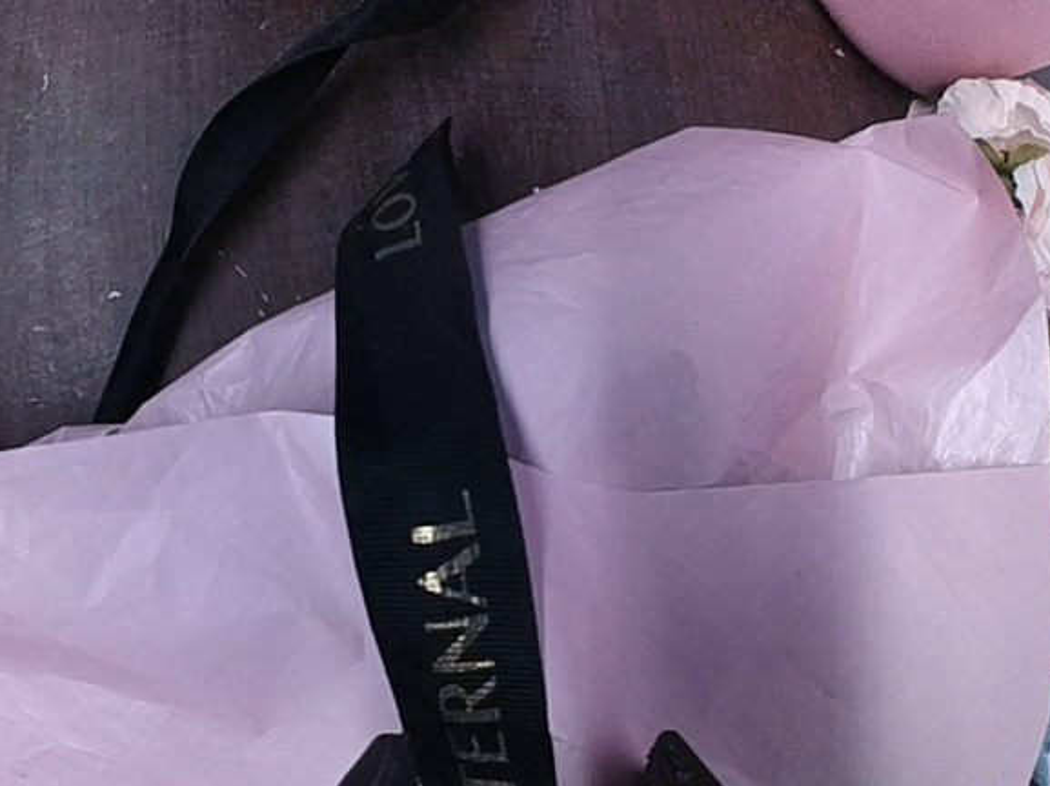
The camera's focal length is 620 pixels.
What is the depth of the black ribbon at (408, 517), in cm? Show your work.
Actual span ~ 2.5 cm
Edge pixels: (350, 528), (513, 498)
Apparent span = sqrt((513 - 350)**2 + (528 - 498)**2) = 166 px
Distance = focal length * actual span / apparent span = 620 * 2.5 / 166 = 9.3 cm
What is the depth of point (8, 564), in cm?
8.1
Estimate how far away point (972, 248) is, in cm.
12.0
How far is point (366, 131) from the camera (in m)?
0.148
